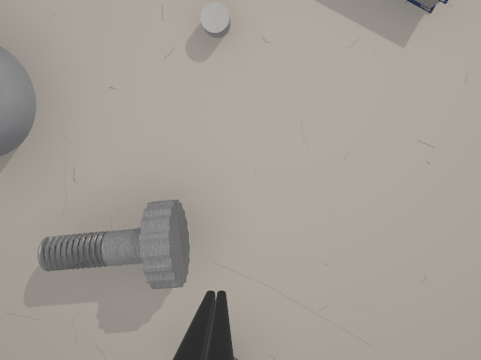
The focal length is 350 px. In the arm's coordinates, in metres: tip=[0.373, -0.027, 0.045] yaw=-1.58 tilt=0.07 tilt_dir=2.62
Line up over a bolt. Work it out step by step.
Bolt: at (124, 247)
Spot straight below the gripper: (227, 251)
Offset right in the picture ≈ -0.052 m
Offset up in the picture ≈ 0.015 m
Picture right, in the arm's axes = (cos(yaw), sin(yaw)) = (cos(-1.58), sin(-1.58)) = (-0.009, -1.000)
Picture up, in the arm's axes = (-sin(yaw), cos(yaw)) = (1.000, -0.009)
Move = offset right * picture right + offset up * picture up = -0.052 * (-0.009, -1.000) + 0.015 * (1.000, -0.009) = (0.015, 0.052) m
Target = tip + move = (0.373, -0.027) + (0.015, 0.052) = (0.388, 0.025) m
Distance to move = sqrt(0.015^2 + 0.052^2) = 0.054 m
Lined up to begin with (within 0.02 m)? 0.054 >= 0.02, so no
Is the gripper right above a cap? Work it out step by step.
Cap: at (215, 20)
Spot straight below the gripper: (227, 251)
Offset right in the picture ≈ -0.005 m
Offset up in the picture ≈ 0.134 m
Picture right, in the arm's axes = (cos(yaw), sin(yaw)) = (cos(-1.58), sin(-1.58)) = (-0.009, -1.000)
Picture up, in the arm's axes = (-sin(yaw), cos(yaw)) = (1.000, -0.009)
Move = offset right * picture right + offset up * picture up = -0.005 * (-0.009, -1.000) + 0.134 * (1.000, -0.009) = (0.134, 0.004) m
Target = tip + move = (0.373, -0.027) + (0.134, 0.004) = (0.507, -0.023) m
Distance to move = sqrt(0.134^2 + 0.004^2) = 0.134 m
Lined up (within 0.02 m)? 0.134 >= 0.02, so no
